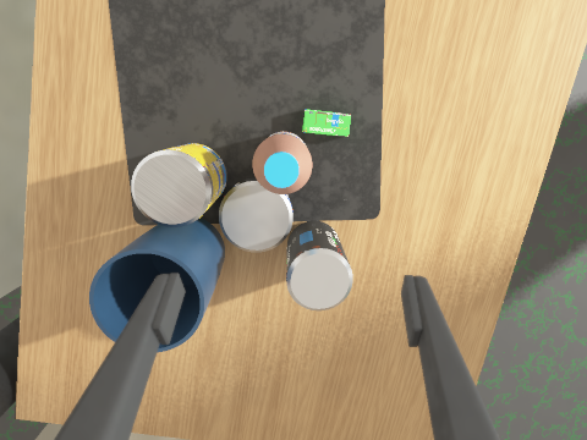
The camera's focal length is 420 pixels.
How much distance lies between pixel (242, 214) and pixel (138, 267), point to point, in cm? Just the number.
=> 13.2
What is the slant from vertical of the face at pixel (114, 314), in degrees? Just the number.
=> 0
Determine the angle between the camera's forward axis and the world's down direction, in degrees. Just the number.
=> 14
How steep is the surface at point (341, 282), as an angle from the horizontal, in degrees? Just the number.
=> 1
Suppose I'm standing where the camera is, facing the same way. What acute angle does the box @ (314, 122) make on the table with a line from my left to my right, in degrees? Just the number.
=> 5
